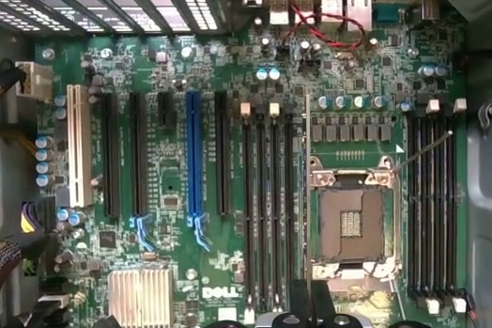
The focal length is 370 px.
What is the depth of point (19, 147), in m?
0.258
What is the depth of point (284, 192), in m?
0.278
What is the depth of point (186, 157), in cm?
27.6
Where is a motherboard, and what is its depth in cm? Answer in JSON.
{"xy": [218, 171], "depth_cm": 26.9}
